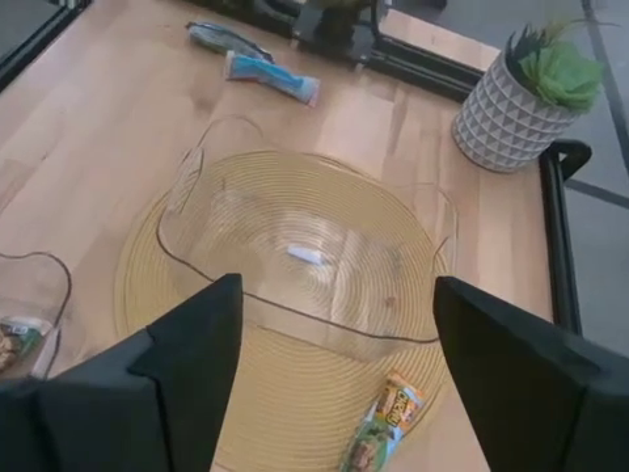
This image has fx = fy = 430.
The 3D distance between the surface at (269,93) and the surface at (392,418) comes to 44cm.
In the comparison between the surface at (161,426) and the surface at (325,401), the closer to the camera is the surface at (161,426).
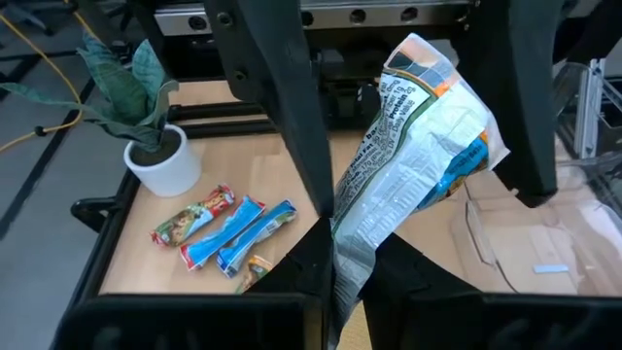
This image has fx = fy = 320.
The 3D distance between the surface at (51,219) and the surface at (309,79) comes to 205cm.
In the comparison between the surface at (41,278) and the multicoloured granola bar at pixel (408,185), the closer to the camera is the multicoloured granola bar at pixel (408,185).
